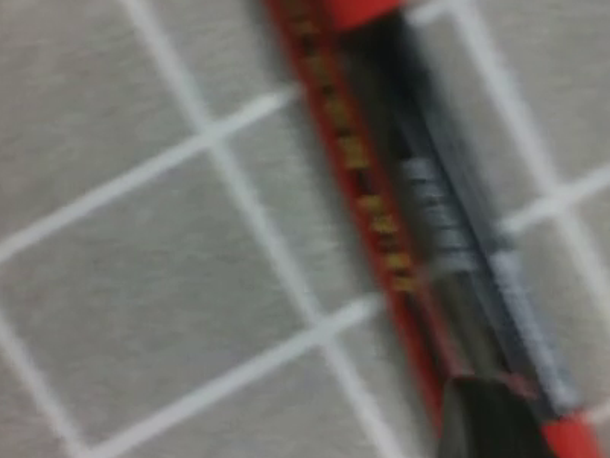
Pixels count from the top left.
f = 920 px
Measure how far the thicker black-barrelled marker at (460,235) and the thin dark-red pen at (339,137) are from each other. 2.6 cm
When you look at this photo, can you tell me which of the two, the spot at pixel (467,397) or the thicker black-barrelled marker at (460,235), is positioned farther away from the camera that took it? the thicker black-barrelled marker at (460,235)
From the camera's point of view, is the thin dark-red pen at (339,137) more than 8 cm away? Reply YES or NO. YES
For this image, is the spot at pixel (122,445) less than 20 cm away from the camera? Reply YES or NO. YES
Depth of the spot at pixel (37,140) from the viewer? 14.7 cm
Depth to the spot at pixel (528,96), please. 16.0 cm
